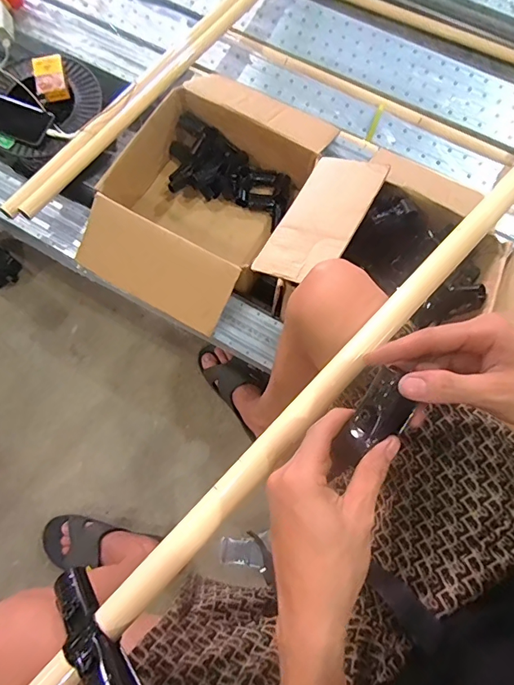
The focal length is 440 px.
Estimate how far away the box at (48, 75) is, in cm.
87.8
